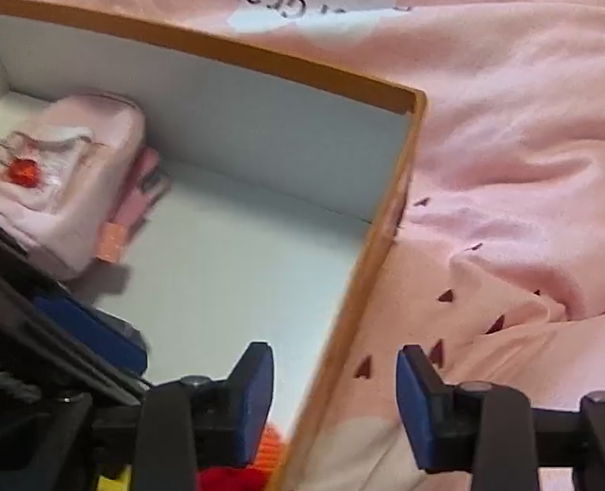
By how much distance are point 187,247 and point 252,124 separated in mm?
82

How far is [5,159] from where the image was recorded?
303 millimetres

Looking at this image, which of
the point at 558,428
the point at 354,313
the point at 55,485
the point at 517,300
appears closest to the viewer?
the point at 55,485

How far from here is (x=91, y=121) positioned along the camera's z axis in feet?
1.067

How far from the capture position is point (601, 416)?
0.080 meters

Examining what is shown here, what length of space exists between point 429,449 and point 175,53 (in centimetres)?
25.8

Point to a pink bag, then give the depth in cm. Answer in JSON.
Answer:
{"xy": [73, 170], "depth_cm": 29.4}

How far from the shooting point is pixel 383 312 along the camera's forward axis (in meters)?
0.315

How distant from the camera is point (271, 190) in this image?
1.184 feet

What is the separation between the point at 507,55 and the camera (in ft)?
1.222

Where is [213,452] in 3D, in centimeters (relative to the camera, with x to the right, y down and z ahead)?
(-1.5, 3.5, 9.5)

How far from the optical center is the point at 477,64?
375 millimetres

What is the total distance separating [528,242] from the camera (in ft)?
1.070

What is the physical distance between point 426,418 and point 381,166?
0.220 metres

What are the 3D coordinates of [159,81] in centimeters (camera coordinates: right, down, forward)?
(-8.2, -9.2, 31.8)

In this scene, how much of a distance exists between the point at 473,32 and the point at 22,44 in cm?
30.4

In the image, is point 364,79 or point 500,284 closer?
point 364,79

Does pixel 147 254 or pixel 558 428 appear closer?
pixel 558 428
